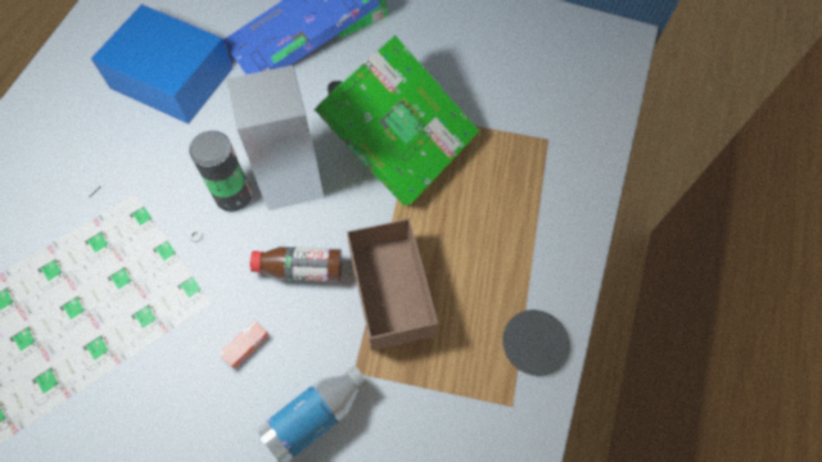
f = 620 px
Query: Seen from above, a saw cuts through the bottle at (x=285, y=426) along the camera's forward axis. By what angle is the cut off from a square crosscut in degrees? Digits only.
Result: 39
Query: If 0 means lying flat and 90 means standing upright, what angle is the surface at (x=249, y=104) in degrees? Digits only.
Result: 0
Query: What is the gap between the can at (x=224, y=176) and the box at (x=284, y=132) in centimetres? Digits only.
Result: 1.7
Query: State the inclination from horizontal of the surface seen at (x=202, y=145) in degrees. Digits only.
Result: 0
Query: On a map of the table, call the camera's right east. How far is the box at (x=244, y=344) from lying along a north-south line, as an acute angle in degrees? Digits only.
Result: 39
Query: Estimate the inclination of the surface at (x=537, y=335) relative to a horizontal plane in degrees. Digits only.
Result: 0
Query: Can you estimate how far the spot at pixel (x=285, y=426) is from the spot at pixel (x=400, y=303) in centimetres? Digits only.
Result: 21.8
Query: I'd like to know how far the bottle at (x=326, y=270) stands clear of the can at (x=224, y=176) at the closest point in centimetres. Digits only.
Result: 7.7
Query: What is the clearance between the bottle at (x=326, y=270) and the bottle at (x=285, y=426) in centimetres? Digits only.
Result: 11.5
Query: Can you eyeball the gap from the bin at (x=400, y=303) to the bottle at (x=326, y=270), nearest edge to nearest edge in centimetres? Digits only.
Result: 1.0
